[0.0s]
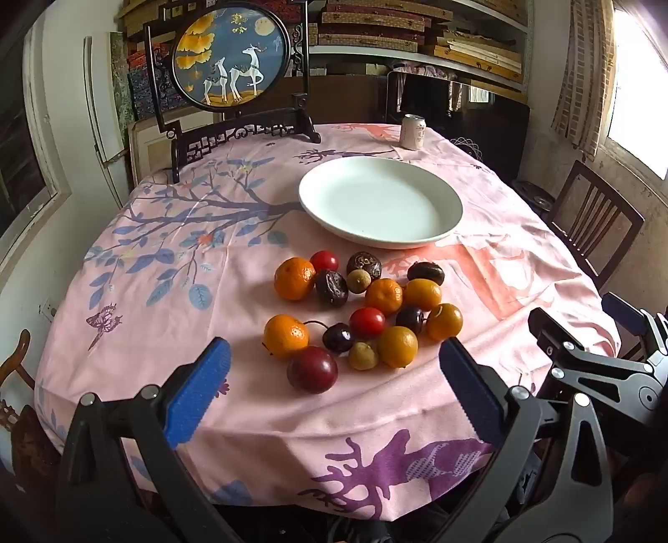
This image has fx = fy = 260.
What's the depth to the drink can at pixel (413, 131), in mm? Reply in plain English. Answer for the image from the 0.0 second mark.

The drink can at pixel (413, 131) sits about 572 millimetres away.

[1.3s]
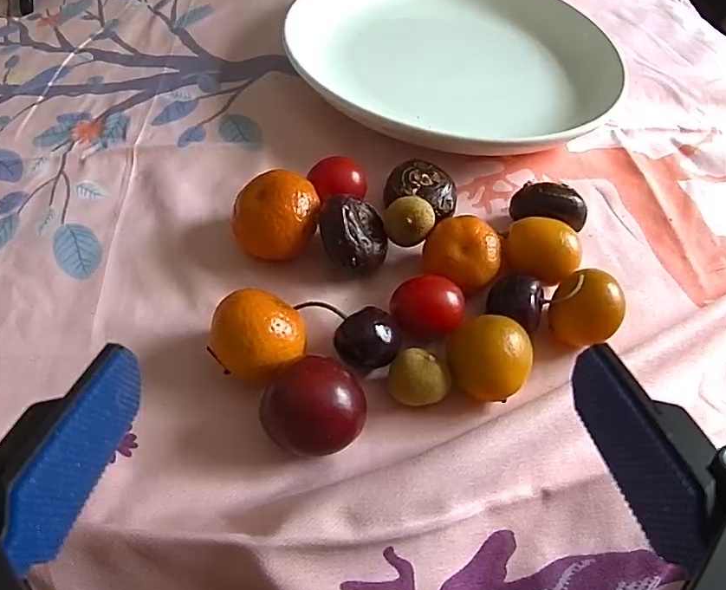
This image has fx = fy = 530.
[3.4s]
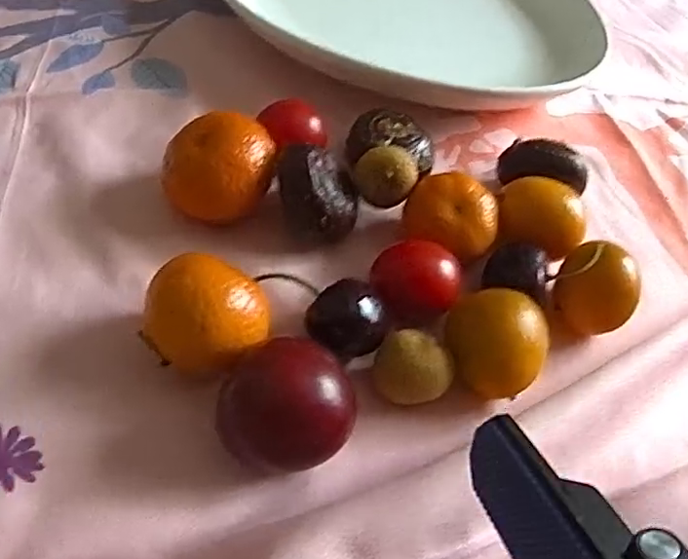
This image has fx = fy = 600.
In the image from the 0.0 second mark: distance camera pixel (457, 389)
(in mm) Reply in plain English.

About 87 millimetres from the camera.

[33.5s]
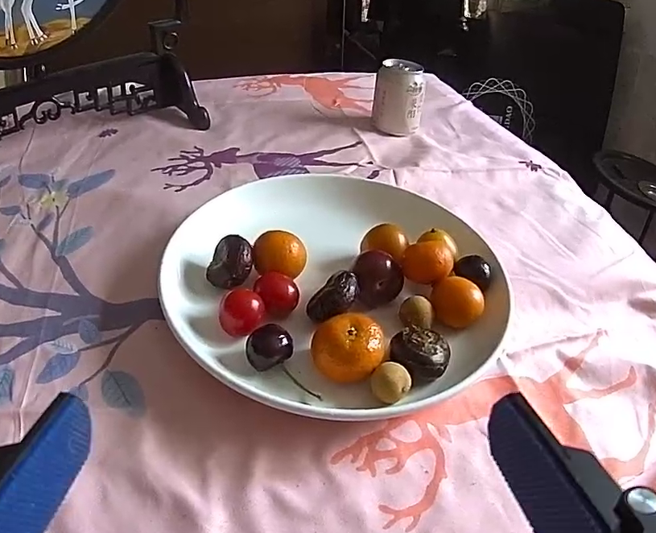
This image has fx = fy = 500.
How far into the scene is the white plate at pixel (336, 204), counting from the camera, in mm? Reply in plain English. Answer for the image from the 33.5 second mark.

Roughly 445 millimetres.

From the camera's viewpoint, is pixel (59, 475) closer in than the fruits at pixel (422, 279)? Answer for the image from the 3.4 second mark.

Yes

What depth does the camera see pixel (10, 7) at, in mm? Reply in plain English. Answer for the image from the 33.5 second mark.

Close to 417 millimetres.

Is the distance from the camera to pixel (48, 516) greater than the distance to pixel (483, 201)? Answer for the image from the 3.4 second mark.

No

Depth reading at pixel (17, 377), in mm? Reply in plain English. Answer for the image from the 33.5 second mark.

Estimated at 281 millimetres.

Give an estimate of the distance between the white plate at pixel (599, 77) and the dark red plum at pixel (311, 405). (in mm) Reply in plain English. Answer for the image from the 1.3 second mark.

Around 315 millimetres.

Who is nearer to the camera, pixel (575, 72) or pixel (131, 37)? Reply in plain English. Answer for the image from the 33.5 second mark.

Pixel (131, 37) is nearer the lens.

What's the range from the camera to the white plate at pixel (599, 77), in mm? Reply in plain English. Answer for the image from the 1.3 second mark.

343 millimetres or so.

